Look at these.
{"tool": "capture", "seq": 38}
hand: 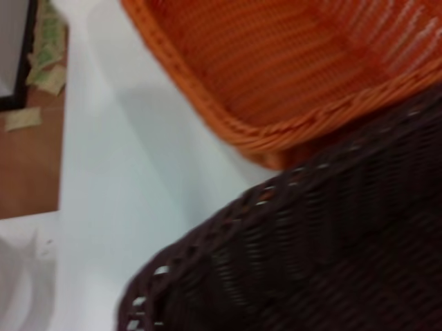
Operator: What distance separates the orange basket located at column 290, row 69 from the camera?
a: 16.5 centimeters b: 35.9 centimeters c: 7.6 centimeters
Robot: b
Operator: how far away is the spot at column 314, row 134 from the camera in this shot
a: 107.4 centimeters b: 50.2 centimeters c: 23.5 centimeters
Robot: c
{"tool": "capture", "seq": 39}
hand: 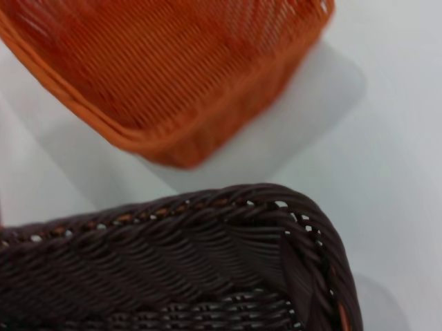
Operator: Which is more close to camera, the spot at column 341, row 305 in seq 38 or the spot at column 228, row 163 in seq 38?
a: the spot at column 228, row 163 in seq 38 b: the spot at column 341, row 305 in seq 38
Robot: b
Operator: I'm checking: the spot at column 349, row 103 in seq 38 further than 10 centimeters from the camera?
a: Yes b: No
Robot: a
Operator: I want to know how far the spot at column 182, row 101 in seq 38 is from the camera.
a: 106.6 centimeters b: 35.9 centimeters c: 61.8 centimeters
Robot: b
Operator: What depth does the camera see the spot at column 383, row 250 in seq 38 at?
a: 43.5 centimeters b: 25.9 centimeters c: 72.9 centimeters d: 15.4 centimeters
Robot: b
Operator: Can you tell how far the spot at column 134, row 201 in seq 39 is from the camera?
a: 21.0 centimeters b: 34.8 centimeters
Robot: b
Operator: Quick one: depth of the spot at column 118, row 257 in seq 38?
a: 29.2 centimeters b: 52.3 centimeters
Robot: a
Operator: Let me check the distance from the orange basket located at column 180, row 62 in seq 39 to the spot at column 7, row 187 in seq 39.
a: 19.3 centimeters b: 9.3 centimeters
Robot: a
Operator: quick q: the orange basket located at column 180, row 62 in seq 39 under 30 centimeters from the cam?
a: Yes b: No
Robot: b
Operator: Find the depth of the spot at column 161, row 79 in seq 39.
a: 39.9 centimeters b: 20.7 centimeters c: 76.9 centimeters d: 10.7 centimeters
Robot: a
